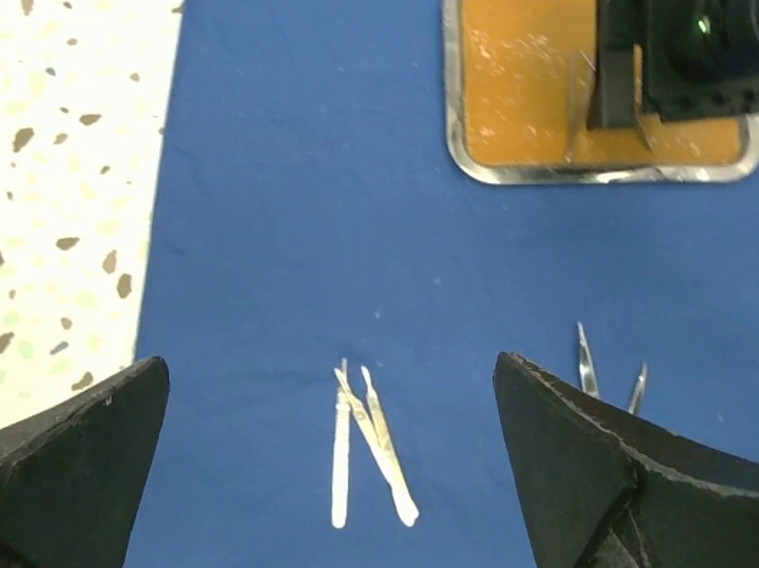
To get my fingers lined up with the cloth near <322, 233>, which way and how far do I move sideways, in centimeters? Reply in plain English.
For the fingers to line up with the cloth near <322, 233>, the hand should shift 2.2 centimeters to the left.
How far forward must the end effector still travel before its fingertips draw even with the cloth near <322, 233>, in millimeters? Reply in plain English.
Counting only the direction the gripper points, the cloth near <322, 233> is ahead of the jaw tips by 239 millimeters.
